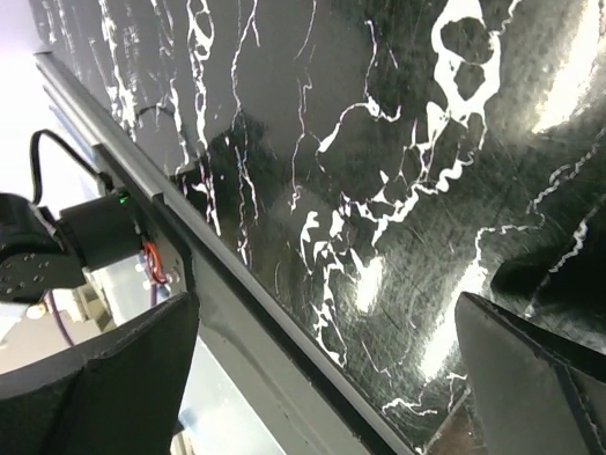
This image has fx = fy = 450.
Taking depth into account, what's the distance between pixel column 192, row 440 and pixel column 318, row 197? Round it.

Approximately 0.65 m.

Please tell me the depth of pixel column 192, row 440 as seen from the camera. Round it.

It's 0.72 m away.

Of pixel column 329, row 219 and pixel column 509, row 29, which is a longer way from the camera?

It would be pixel column 329, row 219.

